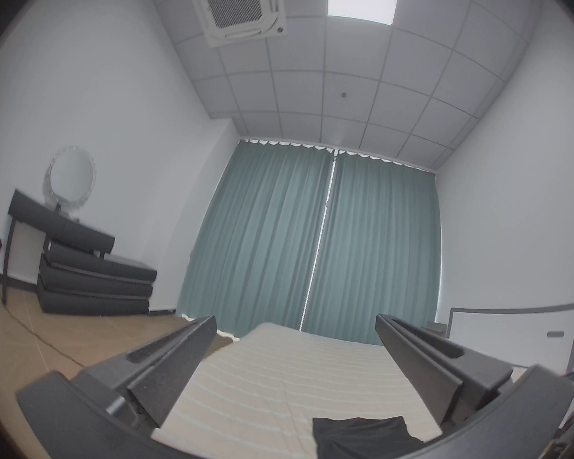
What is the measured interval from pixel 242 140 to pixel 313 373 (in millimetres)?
3254

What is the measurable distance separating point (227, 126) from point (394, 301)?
333.3cm

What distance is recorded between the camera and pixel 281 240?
2.158 meters

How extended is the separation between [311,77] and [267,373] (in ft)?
8.274

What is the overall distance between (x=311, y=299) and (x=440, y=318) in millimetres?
1641

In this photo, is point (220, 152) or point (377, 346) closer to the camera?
point (377, 346)

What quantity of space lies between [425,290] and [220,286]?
2.577m

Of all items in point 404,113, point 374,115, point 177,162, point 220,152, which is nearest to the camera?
point 404,113

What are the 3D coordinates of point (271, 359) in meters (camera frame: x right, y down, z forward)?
(-0.087, 0.683, 0.779)

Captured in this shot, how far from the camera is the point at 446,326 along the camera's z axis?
1.322 meters

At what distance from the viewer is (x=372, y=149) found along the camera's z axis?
2.312 m

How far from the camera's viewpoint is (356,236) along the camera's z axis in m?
2.053

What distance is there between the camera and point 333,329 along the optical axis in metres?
1.734

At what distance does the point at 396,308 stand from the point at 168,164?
338.2 cm

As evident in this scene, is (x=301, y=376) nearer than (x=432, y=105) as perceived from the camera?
Yes

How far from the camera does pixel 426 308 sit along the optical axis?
165.0 cm

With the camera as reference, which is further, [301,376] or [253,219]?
[253,219]

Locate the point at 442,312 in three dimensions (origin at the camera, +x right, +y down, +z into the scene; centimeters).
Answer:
(186.5, 100.0, 149.9)

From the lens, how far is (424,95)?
125.3cm

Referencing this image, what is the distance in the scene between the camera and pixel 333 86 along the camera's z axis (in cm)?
159.2

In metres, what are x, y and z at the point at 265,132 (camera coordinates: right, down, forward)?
(-0.353, -1.559, 2.592)

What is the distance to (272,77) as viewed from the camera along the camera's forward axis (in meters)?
1.653

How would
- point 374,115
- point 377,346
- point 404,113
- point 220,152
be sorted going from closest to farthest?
point 377,346 → point 404,113 → point 374,115 → point 220,152
